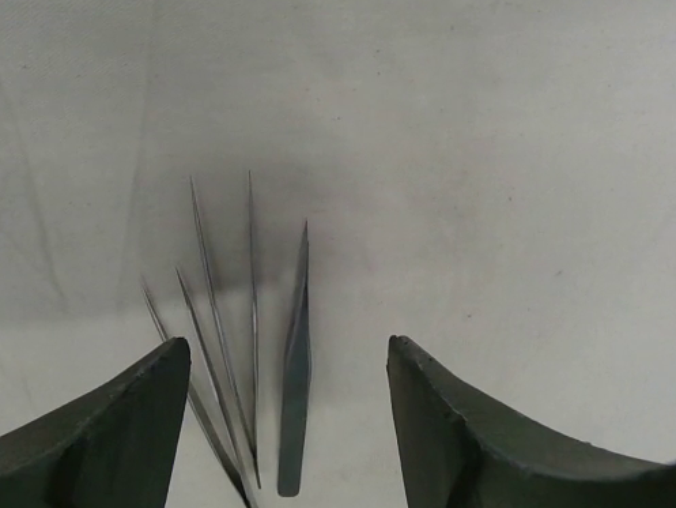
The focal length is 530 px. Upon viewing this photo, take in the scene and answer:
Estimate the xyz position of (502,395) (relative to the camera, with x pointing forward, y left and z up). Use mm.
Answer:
(228, -70, -60)

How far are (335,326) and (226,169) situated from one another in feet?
0.231

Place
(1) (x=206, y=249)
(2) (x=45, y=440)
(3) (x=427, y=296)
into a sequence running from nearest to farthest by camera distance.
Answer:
(2) (x=45, y=440) → (1) (x=206, y=249) → (3) (x=427, y=296)

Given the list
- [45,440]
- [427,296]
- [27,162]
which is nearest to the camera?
[45,440]

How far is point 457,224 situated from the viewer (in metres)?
0.185

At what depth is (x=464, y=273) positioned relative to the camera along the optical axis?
19.5cm

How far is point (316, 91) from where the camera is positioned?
0.155m

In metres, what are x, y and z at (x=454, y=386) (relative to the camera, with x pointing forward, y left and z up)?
(0.106, -0.023, -0.026)

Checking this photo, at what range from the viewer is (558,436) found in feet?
0.269

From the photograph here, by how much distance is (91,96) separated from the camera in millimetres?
142

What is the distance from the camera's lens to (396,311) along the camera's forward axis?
0.197m

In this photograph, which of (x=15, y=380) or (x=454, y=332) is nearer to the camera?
(x=15, y=380)

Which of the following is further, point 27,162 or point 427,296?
point 427,296

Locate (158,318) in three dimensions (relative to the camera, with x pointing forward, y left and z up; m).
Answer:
(0.177, 0.061, -0.022)

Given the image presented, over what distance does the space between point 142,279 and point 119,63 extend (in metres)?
0.067

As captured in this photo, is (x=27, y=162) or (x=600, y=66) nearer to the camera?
(x=27, y=162)

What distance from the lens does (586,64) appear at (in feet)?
0.553

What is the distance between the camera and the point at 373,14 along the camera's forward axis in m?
0.149

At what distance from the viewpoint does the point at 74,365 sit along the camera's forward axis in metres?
0.179

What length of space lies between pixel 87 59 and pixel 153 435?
98mm

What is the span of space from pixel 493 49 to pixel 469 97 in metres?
0.015

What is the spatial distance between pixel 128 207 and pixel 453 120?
104 millimetres

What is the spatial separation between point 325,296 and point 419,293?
0.035m
